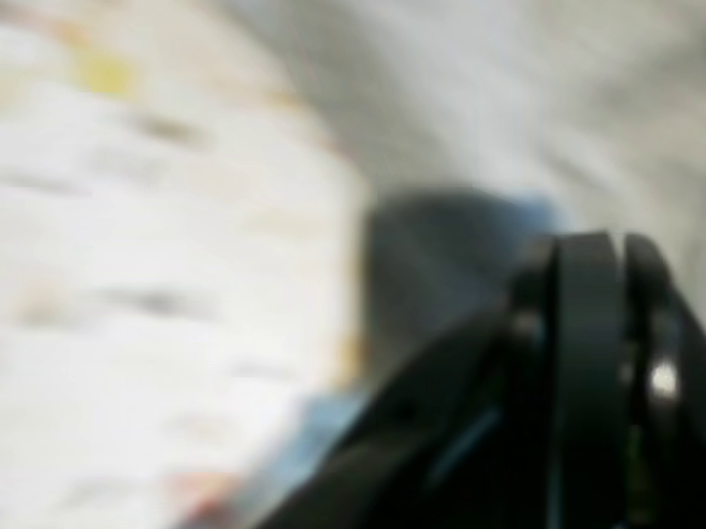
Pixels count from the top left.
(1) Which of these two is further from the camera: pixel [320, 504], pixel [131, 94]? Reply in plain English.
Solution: Looks like pixel [131, 94].
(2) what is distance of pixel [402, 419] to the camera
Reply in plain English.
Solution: Close to 3.5 inches.
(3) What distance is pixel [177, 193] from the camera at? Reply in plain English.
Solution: Maybe 7.2 inches.
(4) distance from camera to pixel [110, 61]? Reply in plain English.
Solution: 7.6 inches, roughly.
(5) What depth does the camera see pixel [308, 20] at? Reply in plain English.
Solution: About 7.0 inches from the camera.
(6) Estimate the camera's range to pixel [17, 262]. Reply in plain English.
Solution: 7.6 inches, roughly.
